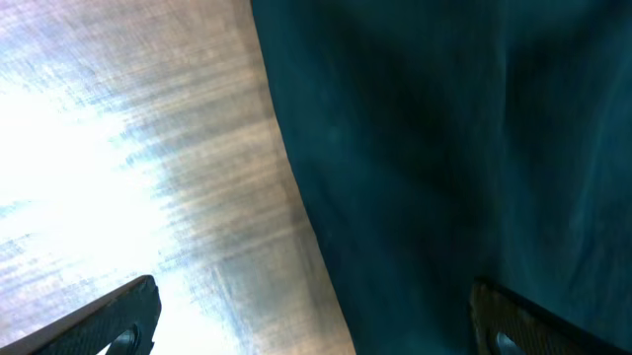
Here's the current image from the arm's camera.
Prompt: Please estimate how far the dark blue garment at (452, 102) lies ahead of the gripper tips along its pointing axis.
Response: approximately 6.7 centimetres

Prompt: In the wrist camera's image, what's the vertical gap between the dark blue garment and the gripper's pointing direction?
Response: 4.1 centimetres up

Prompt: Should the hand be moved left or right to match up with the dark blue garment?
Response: right

